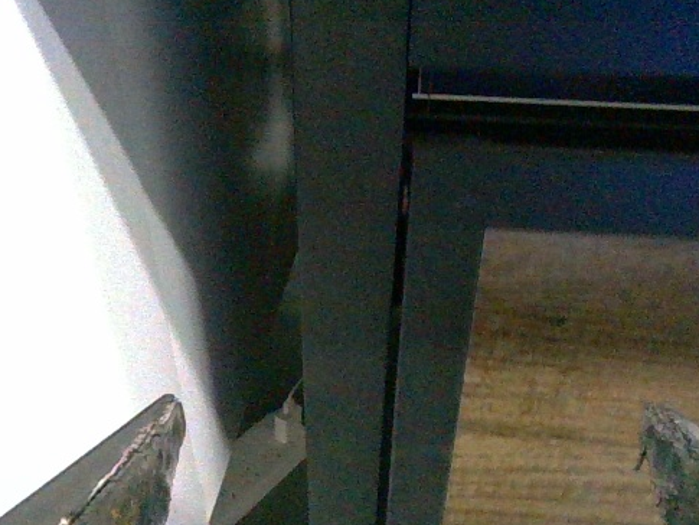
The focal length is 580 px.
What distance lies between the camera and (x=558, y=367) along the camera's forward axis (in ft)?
0.795

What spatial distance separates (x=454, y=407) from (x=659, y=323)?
0.092m

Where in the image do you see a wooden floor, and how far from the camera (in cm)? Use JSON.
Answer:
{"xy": [577, 423], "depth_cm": 25.8}

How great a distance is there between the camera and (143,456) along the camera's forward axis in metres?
0.082

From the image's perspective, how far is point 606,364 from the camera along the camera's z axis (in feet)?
0.785

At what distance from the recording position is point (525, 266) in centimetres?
21.5

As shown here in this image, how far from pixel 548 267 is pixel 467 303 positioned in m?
0.033

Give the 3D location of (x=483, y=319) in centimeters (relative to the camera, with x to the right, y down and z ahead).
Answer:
(5.4, 2.3, 23.1)

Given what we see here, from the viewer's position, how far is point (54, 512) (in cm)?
6.8

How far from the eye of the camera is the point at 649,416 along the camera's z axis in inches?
3.85

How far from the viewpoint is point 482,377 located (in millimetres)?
248

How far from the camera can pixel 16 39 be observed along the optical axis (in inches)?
6.38

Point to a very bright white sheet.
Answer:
(16, 234)

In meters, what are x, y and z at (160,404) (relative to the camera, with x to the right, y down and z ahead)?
(-0.031, 0.023, 0.093)

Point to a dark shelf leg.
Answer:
(353, 307)
